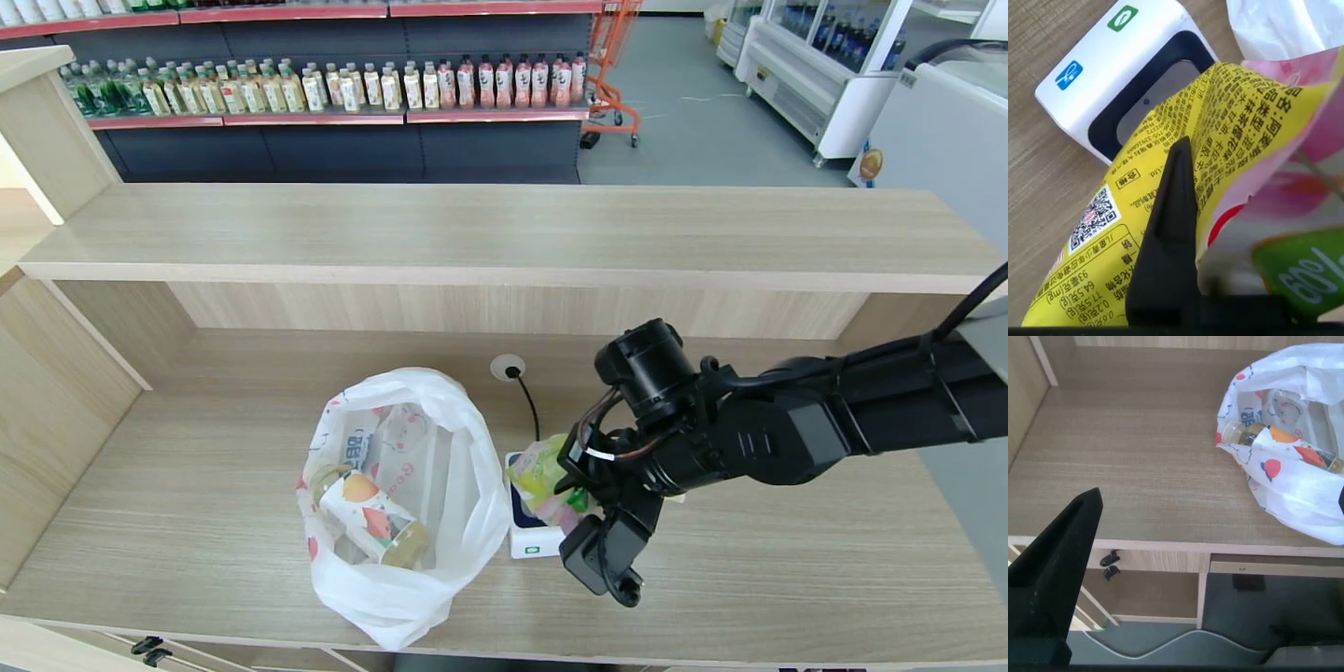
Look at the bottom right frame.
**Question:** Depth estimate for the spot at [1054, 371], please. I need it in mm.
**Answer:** The spot at [1054, 371] lies at roughly 590 mm from the camera.

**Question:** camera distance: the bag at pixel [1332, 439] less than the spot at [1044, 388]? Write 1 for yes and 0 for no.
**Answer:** 1

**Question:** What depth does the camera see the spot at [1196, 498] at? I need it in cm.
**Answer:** Along the camera's viewing axis, the spot at [1196, 498] is 45.0 cm out.

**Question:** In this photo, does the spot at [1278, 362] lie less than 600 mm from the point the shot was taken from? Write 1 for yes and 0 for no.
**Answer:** 1

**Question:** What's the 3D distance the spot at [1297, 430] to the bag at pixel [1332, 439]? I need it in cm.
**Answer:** The spot at [1297, 430] and the bag at pixel [1332, 439] are 5.7 cm apart.

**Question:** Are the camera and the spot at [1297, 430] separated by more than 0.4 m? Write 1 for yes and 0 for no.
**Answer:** 1

